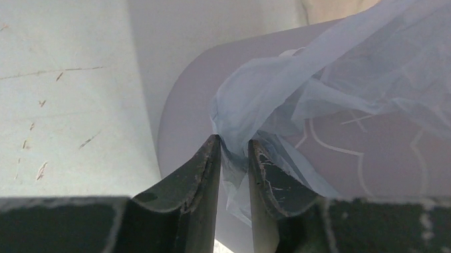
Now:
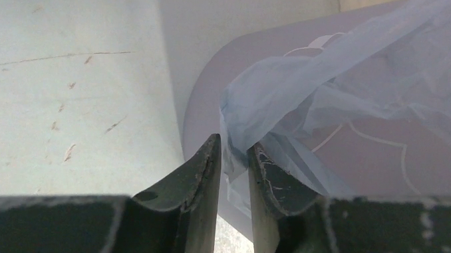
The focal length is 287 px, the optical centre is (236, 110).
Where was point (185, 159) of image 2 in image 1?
[161, 170]
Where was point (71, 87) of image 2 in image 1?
[42, 104]
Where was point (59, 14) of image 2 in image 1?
[28, 32]
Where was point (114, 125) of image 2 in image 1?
[88, 141]
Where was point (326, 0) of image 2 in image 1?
[294, 10]
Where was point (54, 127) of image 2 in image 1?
[25, 146]
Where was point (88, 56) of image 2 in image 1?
[59, 73]
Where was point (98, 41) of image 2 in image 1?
[69, 57]
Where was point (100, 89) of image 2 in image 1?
[72, 105]
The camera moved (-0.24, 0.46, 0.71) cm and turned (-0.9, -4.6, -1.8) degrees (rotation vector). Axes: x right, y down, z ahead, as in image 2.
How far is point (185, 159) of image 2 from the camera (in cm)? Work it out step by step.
In image 1: (161, 170)
Lens distortion: small
Without the rotation = (161, 170) rotated by (0.9, 4.6, 1.8) degrees = (184, 162)
Parallax in y = 162 - 159 = 3 px, too small to triangulate
Depth ≈ 23.9 cm
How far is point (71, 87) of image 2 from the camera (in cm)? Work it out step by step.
In image 1: (42, 104)
Lens distortion: small
Without the rotation = (42, 104) rotated by (0.9, 4.6, 1.8) degrees = (74, 94)
Parallax in y = 94 - 87 = 7 px, too small to triangulate
Depth ≈ 17.8 cm
